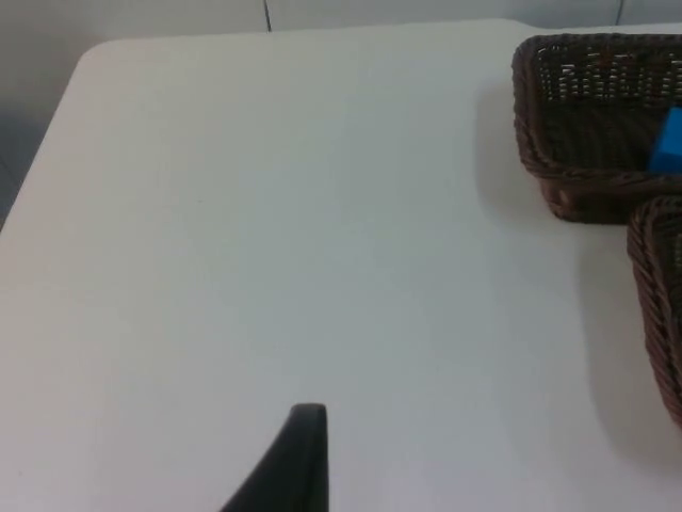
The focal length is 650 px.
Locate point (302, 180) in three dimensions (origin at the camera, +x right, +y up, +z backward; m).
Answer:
(-0.039, 0.078, -0.586)

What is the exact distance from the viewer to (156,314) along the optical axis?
1.632 ft

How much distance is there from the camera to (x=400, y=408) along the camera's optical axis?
43.7cm

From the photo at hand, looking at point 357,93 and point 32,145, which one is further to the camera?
point 32,145

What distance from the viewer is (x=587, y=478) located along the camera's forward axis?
1.311 feet

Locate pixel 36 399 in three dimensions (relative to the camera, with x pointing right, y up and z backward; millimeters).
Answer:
(-213, -91, -455)

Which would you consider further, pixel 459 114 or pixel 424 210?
pixel 459 114

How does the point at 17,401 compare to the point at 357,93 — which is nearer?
the point at 17,401

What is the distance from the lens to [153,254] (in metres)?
0.538

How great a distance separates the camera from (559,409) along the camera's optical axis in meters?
0.431

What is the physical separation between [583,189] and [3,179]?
0.773 metres

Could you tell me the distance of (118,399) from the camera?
0.451 metres

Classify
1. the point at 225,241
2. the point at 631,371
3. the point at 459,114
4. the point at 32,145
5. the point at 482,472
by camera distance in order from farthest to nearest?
the point at 32,145
the point at 459,114
the point at 225,241
the point at 631,371
the point at 482,472

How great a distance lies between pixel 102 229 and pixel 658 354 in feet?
1.423

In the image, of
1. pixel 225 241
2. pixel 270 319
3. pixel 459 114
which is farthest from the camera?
pixel 459 114

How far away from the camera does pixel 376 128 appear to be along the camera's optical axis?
0.630m

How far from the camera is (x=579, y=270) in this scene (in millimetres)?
505

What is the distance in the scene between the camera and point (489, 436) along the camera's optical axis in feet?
1.379

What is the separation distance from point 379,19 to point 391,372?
458mm

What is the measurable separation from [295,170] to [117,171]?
0.165 m

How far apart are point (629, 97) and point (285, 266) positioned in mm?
351

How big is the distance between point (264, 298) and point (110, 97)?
12.79 inches

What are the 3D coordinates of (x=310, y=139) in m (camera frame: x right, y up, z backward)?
(-0.033, 0.123, -0.624)
